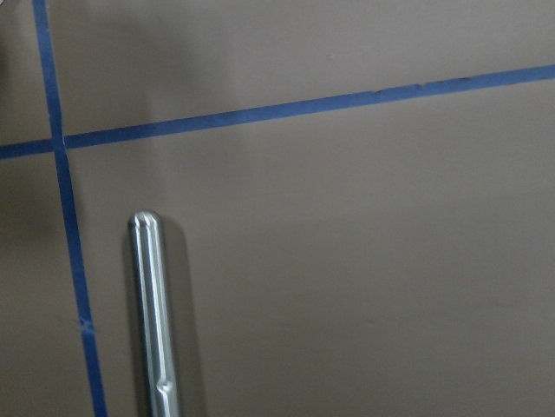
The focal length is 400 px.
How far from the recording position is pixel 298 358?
29.1 cm

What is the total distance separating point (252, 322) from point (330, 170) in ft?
0.40

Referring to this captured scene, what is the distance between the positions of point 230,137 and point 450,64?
6.46 inches

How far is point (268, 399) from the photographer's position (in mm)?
291

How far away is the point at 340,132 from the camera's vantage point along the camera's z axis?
288 mm

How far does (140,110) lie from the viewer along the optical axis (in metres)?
0.29

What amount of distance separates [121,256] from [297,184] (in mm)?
138

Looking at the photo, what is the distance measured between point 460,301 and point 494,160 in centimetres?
10.3

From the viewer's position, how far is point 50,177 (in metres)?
0.29

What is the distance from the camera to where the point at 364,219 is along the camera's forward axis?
0.29m

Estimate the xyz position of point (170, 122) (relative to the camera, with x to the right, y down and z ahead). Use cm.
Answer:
(-7.8, -6.4, 29.2)

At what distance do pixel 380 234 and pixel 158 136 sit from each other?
0.17 metres

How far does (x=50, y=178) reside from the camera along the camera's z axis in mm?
295

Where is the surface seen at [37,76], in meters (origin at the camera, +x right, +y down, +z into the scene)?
(-0.176, -0.098, 0.295)

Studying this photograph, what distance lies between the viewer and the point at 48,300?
296 millimetres

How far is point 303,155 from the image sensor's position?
0.29 m

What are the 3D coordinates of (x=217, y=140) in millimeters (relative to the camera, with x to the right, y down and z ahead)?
(-44, -51, 291)

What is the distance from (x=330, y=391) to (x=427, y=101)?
218mm
